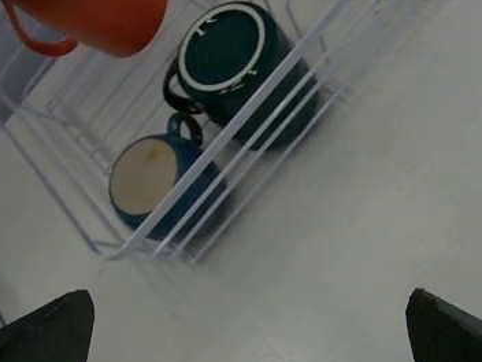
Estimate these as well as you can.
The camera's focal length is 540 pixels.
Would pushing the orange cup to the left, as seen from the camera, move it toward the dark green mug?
No
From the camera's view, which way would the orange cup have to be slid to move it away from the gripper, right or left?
Left
